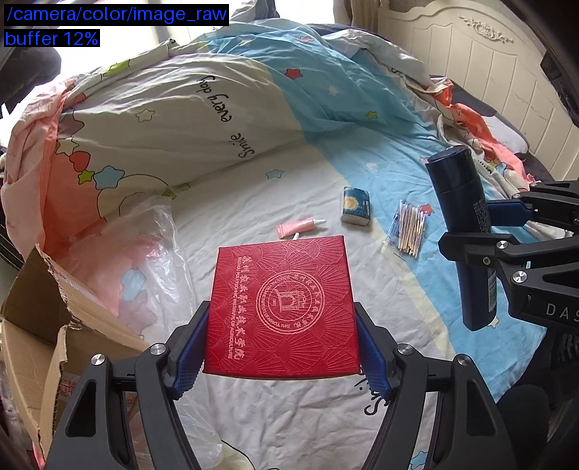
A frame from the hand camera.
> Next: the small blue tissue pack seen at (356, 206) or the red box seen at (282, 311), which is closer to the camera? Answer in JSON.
{"value": "red box"}
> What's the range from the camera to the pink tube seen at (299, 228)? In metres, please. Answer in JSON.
{"value_m": 0.330}
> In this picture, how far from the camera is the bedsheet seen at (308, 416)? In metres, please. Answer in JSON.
{"value_m": 0.202}
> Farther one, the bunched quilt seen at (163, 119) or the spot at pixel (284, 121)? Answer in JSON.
{"value": "spot at pixel (284, 121)"}
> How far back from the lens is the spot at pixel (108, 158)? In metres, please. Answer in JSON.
{"value_m": 0.298}
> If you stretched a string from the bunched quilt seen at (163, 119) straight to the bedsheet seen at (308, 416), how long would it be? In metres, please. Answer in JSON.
{"value_m": 0.499}
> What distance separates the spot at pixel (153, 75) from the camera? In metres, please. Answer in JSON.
{"value_m": 0.302}
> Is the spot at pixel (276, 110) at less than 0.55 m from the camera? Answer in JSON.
{"value": true}
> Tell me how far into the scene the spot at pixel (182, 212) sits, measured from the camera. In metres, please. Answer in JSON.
{"value_m": 0.382}
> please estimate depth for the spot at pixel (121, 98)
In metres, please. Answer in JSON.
{"value_m": 0.276}
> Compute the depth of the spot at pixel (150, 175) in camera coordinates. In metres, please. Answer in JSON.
{"value_m": 0.366}
